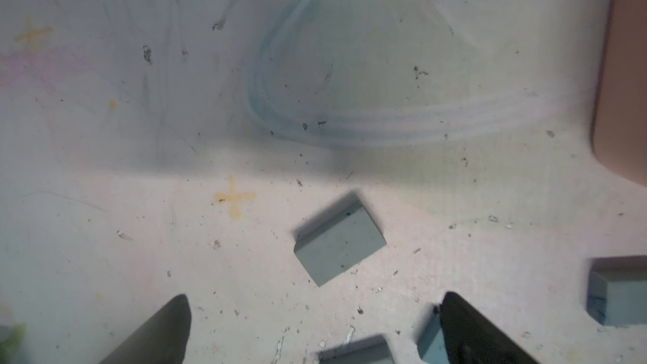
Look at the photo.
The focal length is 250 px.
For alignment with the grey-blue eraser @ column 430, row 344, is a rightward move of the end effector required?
Yes
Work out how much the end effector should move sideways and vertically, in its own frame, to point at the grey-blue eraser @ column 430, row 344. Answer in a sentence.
It's 6.4 centimeters right and 6.3 centimeters down in the gripper's frame.
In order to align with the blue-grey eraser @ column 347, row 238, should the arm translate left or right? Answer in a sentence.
I'd say right.
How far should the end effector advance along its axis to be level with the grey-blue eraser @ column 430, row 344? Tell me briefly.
Roughly 1.8 centimeters.
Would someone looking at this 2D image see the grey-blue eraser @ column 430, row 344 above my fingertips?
No.
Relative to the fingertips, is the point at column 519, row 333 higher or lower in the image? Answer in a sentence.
The point at column 519, row 333 is lower in the image.
